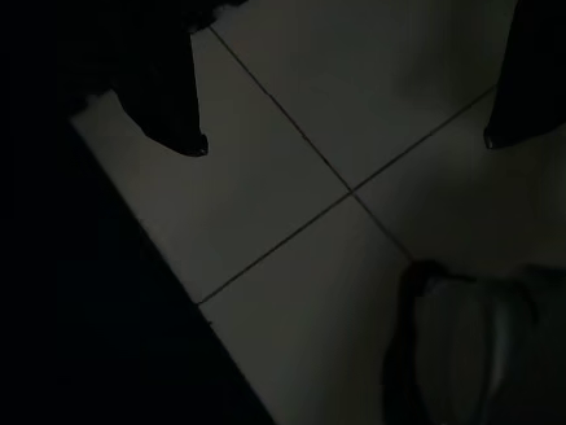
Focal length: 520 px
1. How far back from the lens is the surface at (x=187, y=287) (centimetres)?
59.5 centimetres
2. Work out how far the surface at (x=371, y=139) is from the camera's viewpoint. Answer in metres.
0.617 metres
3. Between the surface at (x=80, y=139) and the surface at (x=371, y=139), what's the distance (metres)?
0.365 metres
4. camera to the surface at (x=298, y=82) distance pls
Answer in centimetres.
64.6 centimetres
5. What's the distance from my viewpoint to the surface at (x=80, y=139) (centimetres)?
65.8 centimetres
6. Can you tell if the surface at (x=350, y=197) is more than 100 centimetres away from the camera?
no
